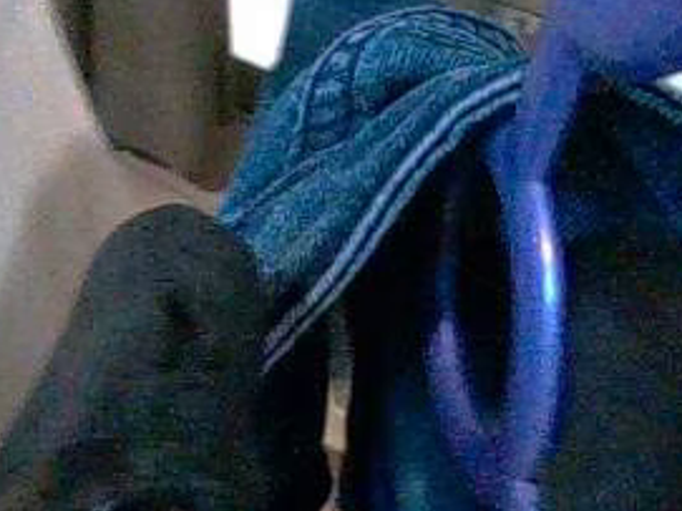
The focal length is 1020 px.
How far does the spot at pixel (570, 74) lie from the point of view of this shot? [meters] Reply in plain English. 0.071 meters or so.
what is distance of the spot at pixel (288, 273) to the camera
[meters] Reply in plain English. It's about 0.092 meters away.
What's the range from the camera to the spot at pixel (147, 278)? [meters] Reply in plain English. The depth is 0.080 meters.
